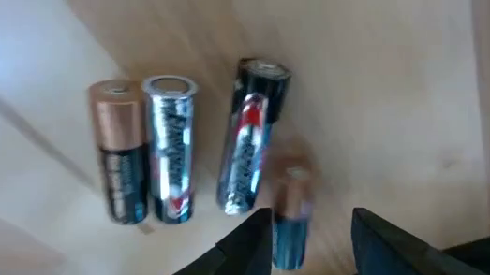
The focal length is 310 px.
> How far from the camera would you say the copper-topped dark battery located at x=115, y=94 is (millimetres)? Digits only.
82
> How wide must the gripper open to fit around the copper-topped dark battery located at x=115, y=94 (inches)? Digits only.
0.5
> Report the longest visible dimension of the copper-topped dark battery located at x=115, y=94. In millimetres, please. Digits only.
47
